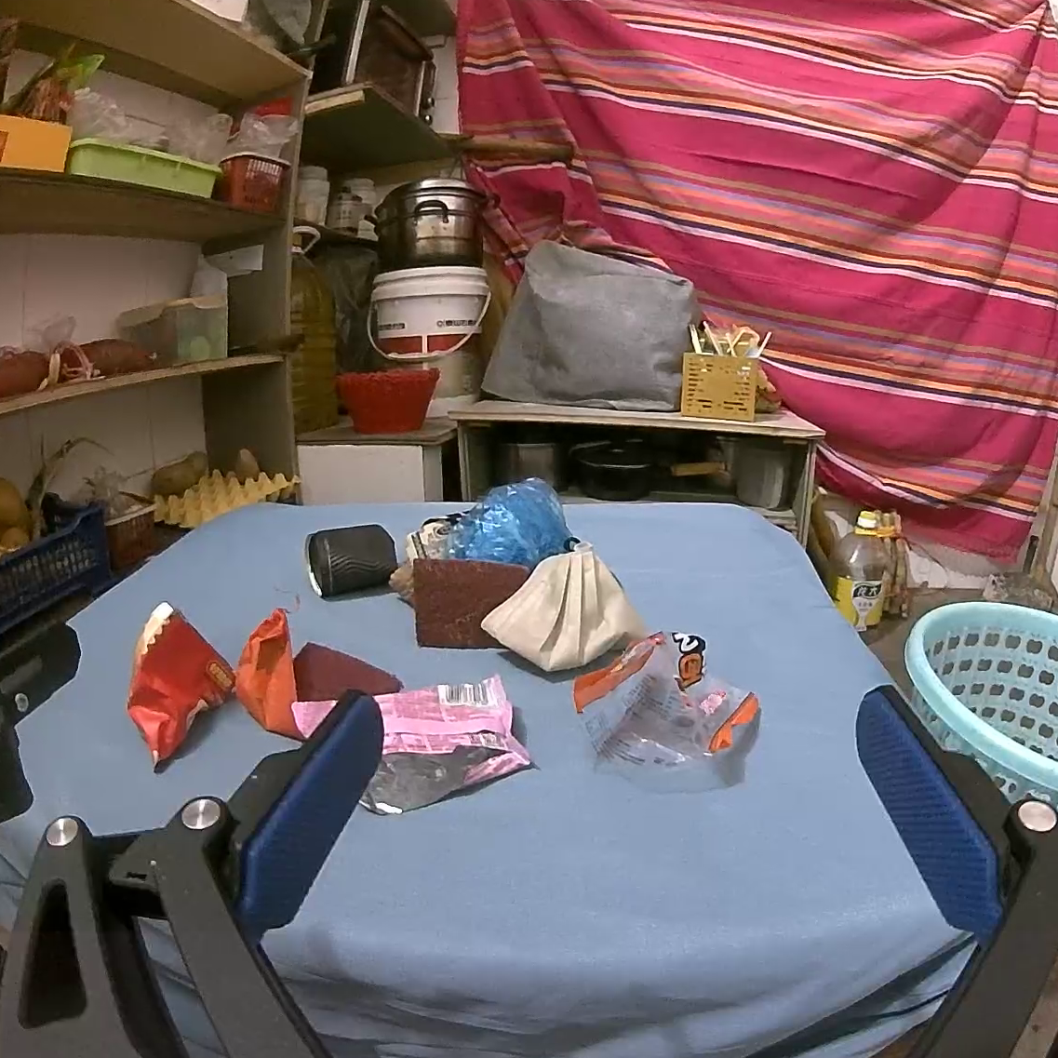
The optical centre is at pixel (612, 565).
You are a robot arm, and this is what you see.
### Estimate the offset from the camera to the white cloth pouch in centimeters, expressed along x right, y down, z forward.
[-2.8, 5.0, 37.3]

